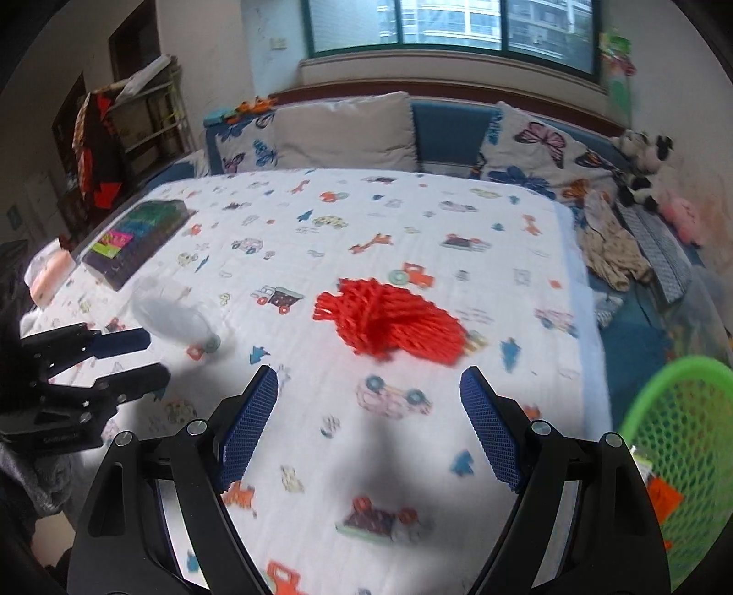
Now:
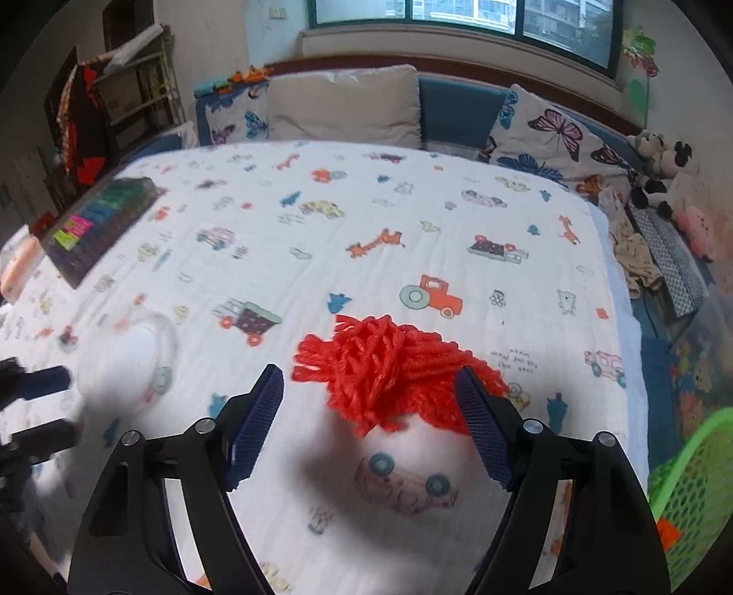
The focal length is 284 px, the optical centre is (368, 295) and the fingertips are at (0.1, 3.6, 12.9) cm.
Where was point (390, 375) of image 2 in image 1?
[375, 309]
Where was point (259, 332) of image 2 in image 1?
[288, 305]
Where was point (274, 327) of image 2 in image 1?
[298, 301]
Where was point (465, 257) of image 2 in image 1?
[439, 249]
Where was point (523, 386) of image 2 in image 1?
[481, 332]
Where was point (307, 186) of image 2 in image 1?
[317, 205]
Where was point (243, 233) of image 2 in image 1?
[268, 241]
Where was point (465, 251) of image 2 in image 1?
[438, 245]
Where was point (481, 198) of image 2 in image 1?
[455, 206]
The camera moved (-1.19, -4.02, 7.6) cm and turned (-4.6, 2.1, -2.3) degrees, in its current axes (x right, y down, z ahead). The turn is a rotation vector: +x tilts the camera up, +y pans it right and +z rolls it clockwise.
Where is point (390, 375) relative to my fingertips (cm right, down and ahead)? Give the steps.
Match in image 1: (375, 309)
Lens distortion: small
With the camera's turn undone = (375, 309) rotated by (4.6, -2.1, 2.3) degrees = (364, 286)
Disparity in y = 286 - 375 = -89 px
Pixels from centre = 286 - 295 = -9 px
Depth = (focal length · move down - pixels from centre · move ahead) / disparity = (284 · (-4.02) - (-9) · 7.6) / (-89) = (-1141.68 - (-68.4)) / (-89) = -1073.28 / (-89) = 12.1 cm
Right of the camera = (x - centre x) · depth / focal length = (390 - 368) · 12.1 / 284 = 0.9 cm
Down from the camera = (y - centre y) · depth / focal length = (375 - 295) · 12.1 / 284 = 3.4 cm
Offset = (right, down, depth) - fingertips = (0.9, 3.4, 12.1) - (0.1, 3.6, 12.9) = (0.8, -0.2, -0.8) cm
Is that point where the fingertips would close? yes
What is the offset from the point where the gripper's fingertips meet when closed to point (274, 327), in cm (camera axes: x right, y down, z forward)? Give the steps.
Match in image 1: (298, 301)
Lens distortion: small
With the camera's turn undone = (298, 301) rotated by (4.6, -2.1, 2.3) degrees = (287, 275)
Disparity in y = 275 - 327 = -52 px
Pixels from centre = 275 - 295 = -20 px
Depth = (focal length · move down - pixels from centre · move ahead) / disparity = (284 · (-4.02) - (-20) · 7.6) / (-52) = (-1141.68 - (-152)) / (-52) = -989.68 / (-52) = 19.0 cm
Right of the camera ≈ -6.6 cm
Down from the camera ≈ 2.2 cm
Offset = (right, down, depth) - fingertips = (-6.6, 2.2, 19.0) - (0.1, 3.6, 12.9) = (-6.7, -1.4, 6.1) cm
Is that point where the fingertips would close? no
